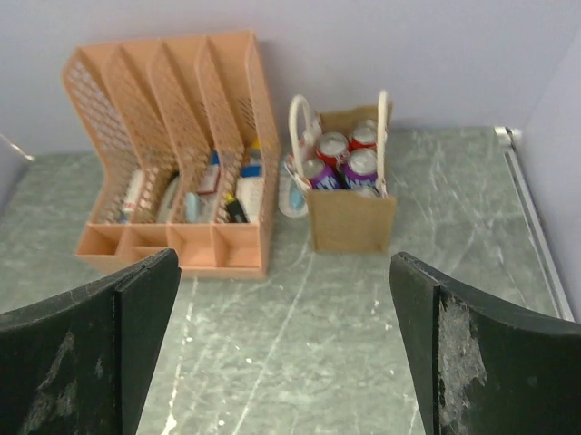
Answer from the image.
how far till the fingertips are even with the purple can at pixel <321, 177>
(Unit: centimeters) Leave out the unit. 33.6
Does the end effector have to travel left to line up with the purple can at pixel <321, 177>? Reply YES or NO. NO
